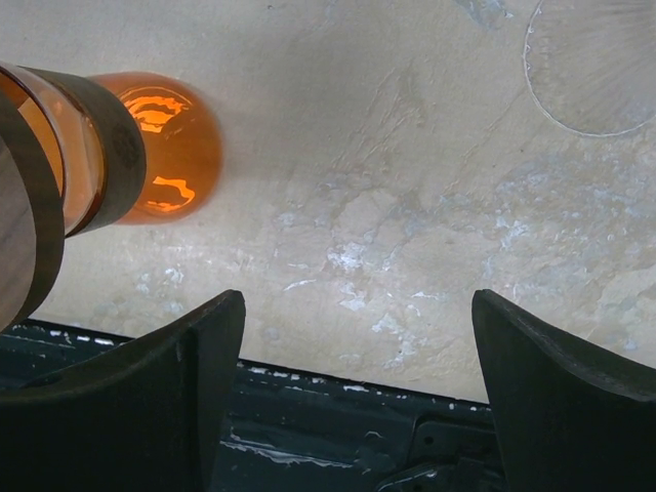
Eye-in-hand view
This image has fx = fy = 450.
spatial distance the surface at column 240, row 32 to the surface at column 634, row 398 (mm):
270
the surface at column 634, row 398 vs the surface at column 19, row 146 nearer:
surface at column 634, row 398
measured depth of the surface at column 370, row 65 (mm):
259
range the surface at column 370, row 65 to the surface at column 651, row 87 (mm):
162
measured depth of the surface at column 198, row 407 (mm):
109
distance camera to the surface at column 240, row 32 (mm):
265
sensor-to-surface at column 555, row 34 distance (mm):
241
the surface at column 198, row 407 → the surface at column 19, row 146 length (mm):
90
